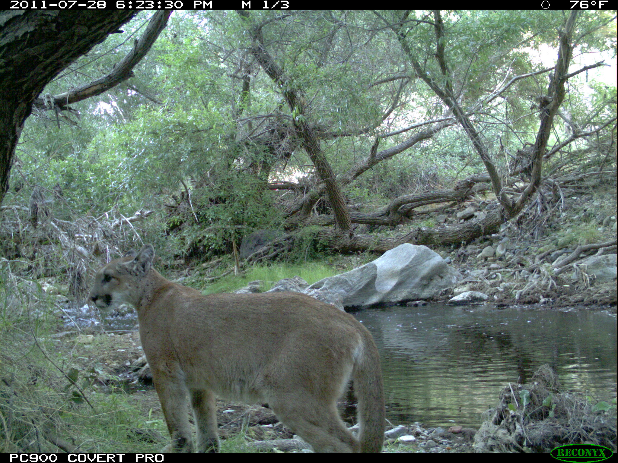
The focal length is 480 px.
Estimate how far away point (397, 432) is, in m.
3.654
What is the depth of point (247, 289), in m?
5.178
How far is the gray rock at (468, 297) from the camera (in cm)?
421.5
